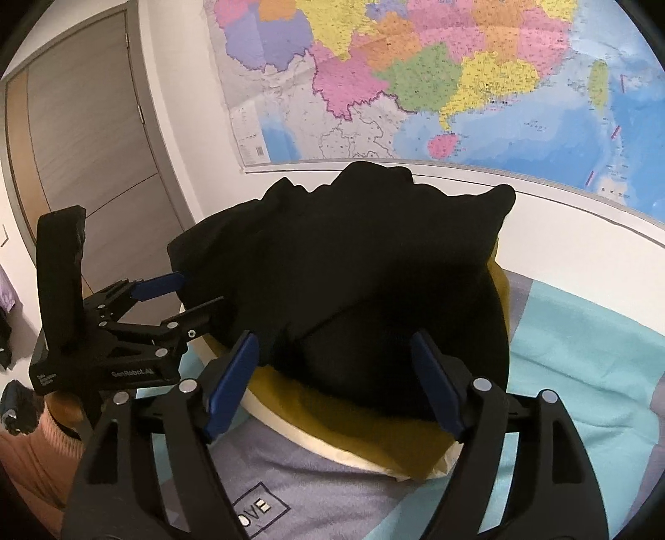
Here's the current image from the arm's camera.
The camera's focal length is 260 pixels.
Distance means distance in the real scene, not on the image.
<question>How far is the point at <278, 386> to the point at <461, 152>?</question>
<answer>The distance is about 255 mm.</answer>
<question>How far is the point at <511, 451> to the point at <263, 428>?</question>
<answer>The distance is about 220 mm.</answer>
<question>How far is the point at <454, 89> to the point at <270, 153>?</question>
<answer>The distance is about 370 mm.</answer>
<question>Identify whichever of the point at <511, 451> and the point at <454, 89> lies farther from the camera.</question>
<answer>It's the point at <454, 89>.</answer>
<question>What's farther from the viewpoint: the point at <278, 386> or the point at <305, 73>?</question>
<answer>Probably the point at <305, 73>.</answer>
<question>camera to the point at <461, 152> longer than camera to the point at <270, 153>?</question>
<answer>no</answer>
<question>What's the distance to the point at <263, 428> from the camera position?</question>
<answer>That's 197 mm.</answer>
